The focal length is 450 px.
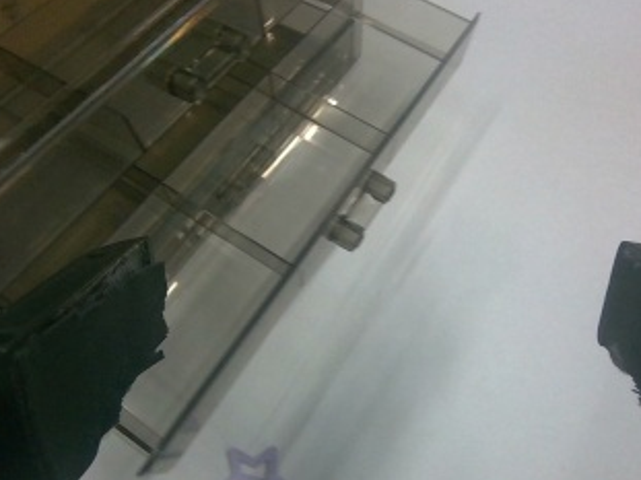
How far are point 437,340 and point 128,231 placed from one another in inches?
5.44

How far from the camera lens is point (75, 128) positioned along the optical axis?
0.133m

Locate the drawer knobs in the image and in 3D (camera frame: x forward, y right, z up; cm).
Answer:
[361,211], at (17.5, 1.6, 1.1)

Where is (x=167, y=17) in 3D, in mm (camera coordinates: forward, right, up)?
(146, -49, 72)

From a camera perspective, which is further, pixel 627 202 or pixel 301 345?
pixel 627 202

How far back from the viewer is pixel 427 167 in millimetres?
241

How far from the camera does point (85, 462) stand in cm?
6.5

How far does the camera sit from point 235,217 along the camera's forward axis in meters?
0.230

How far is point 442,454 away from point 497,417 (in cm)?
2.9

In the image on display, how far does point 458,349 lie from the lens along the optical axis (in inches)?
7.79

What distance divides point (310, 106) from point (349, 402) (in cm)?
15.8

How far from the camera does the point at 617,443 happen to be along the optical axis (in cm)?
17.9

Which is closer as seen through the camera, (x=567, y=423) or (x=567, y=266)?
(x=567, y=423)

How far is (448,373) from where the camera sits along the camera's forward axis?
0.635 feet

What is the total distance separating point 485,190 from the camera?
0.234m

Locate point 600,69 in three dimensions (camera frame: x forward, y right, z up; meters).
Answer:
(0.271, 0.175, 0.107)

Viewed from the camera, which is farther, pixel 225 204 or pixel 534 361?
pixel 225 204

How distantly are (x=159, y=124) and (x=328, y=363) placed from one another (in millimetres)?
119
